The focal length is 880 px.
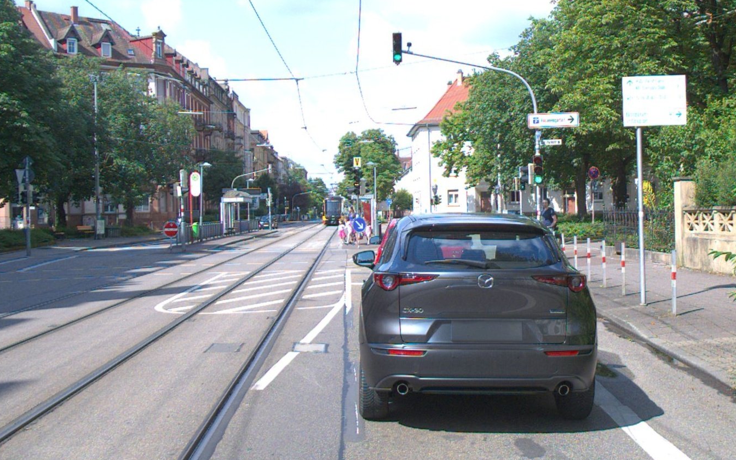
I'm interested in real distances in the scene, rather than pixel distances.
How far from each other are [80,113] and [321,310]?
4699 cm

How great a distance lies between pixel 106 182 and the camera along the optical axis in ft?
220

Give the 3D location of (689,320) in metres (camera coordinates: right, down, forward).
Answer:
(4.45, 1.20, 12.01)

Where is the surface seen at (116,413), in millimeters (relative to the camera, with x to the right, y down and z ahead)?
(-1956, 1369, 7114)

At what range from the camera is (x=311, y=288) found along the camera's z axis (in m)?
18.3

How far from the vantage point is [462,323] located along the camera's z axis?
6129 mm

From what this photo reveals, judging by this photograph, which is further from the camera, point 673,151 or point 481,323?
point 673,151

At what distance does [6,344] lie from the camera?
11357 millimetres

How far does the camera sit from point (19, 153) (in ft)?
156

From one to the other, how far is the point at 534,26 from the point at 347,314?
137ft

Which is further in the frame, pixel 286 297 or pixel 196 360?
pixel 286 297

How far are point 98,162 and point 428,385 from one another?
55.8 meters

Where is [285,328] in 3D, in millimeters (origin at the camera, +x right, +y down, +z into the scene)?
(-1105, 1258, 12002)

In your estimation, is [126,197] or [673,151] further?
[126,197]

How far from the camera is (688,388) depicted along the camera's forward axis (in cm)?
804

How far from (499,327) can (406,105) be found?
55.0 meters

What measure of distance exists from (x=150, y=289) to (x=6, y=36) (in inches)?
1250

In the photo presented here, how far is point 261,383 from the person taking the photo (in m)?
8.10

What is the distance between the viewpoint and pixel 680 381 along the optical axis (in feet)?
27.2

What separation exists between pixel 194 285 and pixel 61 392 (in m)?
12.0

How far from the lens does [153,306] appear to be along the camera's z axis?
1539cm

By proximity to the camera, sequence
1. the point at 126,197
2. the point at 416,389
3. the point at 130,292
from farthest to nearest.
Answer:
the point at 126,197, the point at 130,292, the point at 416,389

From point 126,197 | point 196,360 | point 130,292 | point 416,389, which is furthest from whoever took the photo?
point 126,197
